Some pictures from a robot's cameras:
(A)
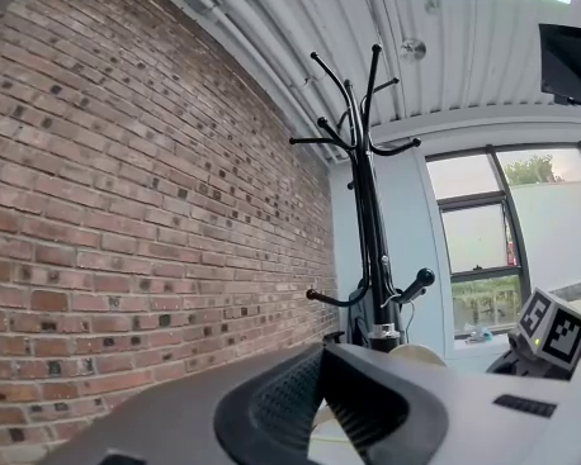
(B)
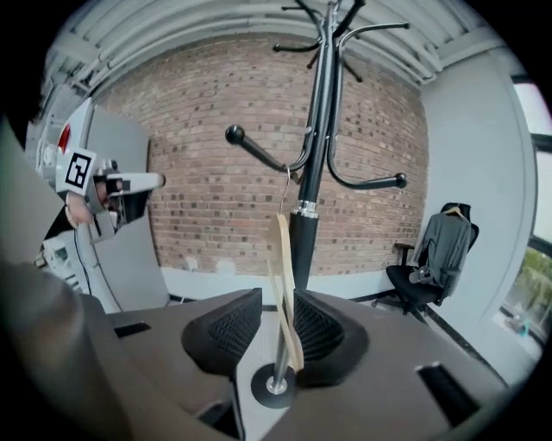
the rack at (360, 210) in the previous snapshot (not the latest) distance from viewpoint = 37 cm
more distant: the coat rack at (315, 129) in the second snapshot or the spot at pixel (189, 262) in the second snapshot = The spot at pixel (189, 262) in the second snapshot
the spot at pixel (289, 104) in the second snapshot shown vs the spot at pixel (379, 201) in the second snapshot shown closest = The spot at pixel (289, 104) in the second snapshot shown
